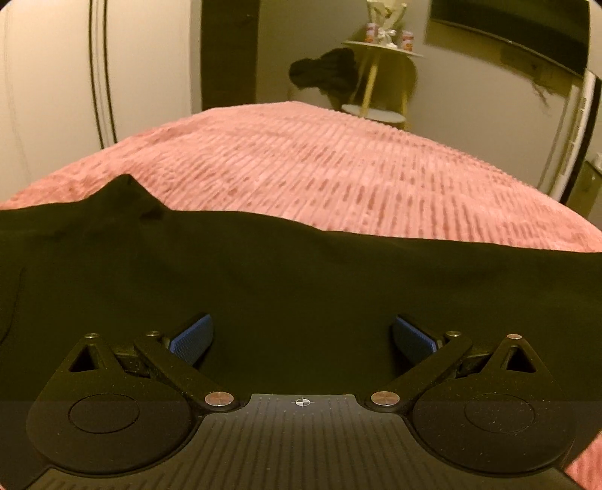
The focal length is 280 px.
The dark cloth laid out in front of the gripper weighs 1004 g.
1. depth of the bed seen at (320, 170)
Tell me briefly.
Somewhere near 30.4 cm.
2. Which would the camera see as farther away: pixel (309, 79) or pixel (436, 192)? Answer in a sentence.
Pixel (309, 79) is further.
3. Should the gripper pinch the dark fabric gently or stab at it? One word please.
Gently
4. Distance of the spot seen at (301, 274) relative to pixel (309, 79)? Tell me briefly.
approx 171.5 cm
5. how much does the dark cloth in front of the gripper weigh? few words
1004 g
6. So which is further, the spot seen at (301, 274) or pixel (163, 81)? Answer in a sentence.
I think pixel (163, 81).
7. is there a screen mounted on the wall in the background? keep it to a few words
Yes, there is.
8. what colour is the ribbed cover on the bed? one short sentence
The ribbed cover is pink.
